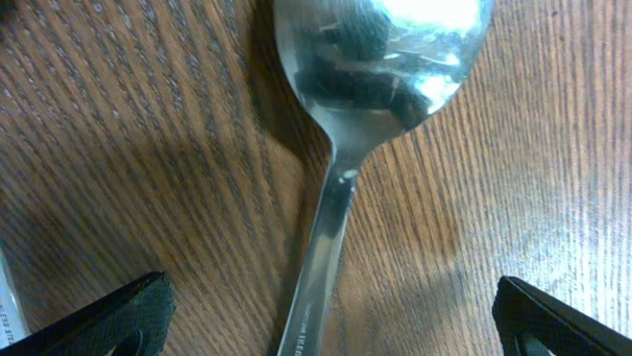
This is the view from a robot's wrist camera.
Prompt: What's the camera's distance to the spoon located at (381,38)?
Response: The camera is 6.0 cm from the spoon located at (381,38).

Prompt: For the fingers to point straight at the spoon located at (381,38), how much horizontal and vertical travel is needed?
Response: Adjust 0.9 cm right and 6.7 cm up.

